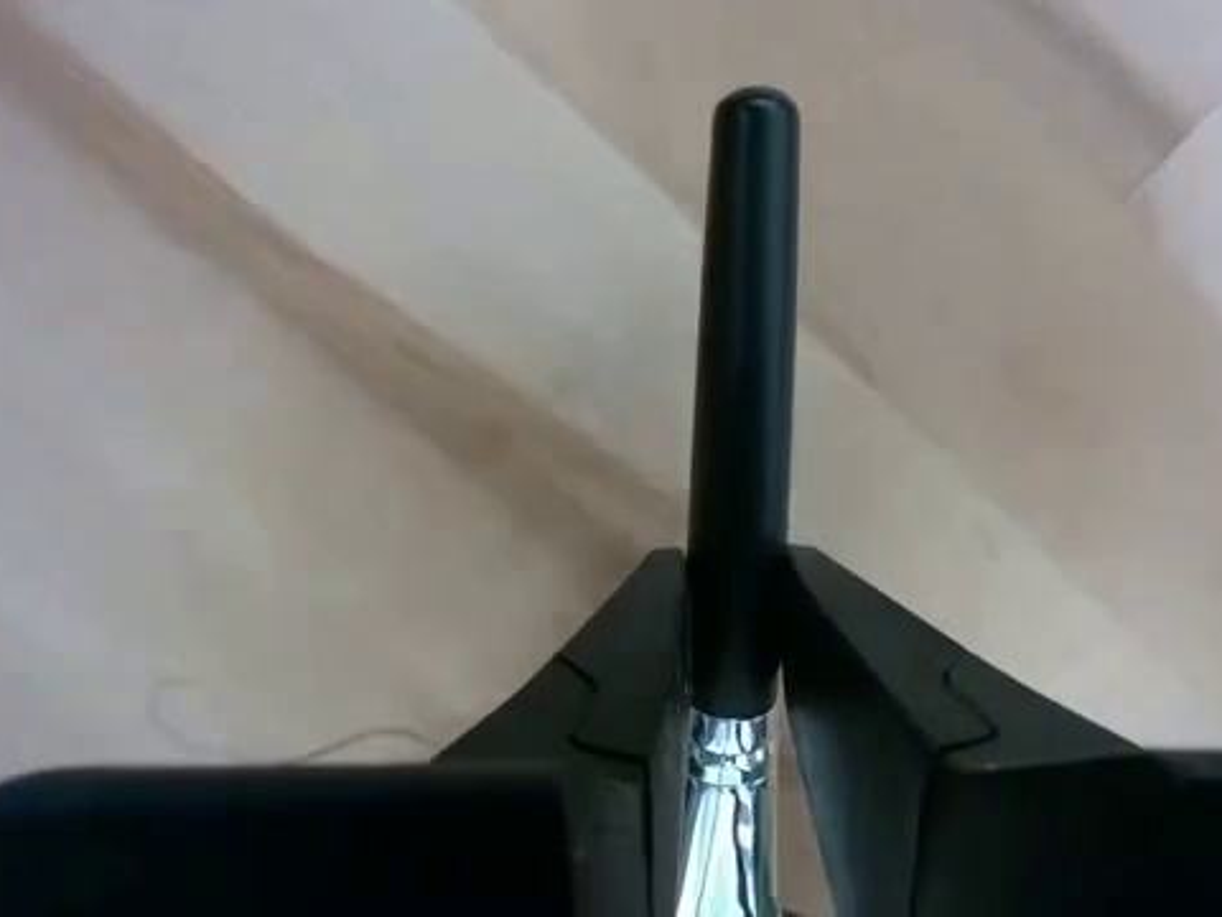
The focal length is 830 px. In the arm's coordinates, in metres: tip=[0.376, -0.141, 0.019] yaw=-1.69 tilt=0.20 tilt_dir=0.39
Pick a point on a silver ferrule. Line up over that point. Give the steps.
Silver ferrule: pixel (726, 739)
Going straight down, the gripper lands at: (753, 600)
Gap right in the picture ≈ -0.003 m
Gap up in the picture ≈ -0.015 m
Picture right, in the arm's axes = (cos(yaw), sin(yaw)) = (cos(-1.69), sin(-1.69)) = (-0.119, -0.993)
Picture up, in the arm's axes = (-sin(yaw), cos(yaw)) = (0.993, -0.119)
Move = gap right · picture right + gap up · picture up = -0.003 · (-0.119, -0.993) + (-0.015) · (0.993, -0.119) = (-0.015, 0.005) m
Goal = tip + move = (0.376, -0.141) + (-0.015, 0.005) = (0.361, -0.136) m
Length of the move = √((-0.015)² + 0.005²) = 0.016 m
Already lined up (within 0.02 m)? 0.016 < 0.02, so yes
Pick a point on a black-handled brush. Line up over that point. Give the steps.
Black-handled brush: pixel (744, 357)
Going straight down, the gripper lands at: (753, 600)
Gap right in the picture ≈ -0.002 m
Gap up in the picture ≈ 0.032 m
Picture right, in the arm's axes = (cos(yaw), sin(yaw)) = (cos(-1.69), sin(-1.69)) = (-0.119, -0.993)
Picture up, in the arm's axes = (-sin(yaw), cos(yaw)) = (0.993, -0.119)
Move = gap right · picture right + gap up · picture up = -0.002 · (-0.119, -0.993) + 0.032 · (0.993, -0.119) = (0.032, -0.002) m
Goal = tip + move = (0.376, -0.141) + (0.032, -0.002) = (0.408, -0.143) m
Length of the move = √(0.032² + (-0.002)²) = 0.032 m
Already lined up (within 0.02 m)? 0.032 ≥ 0.02, so no
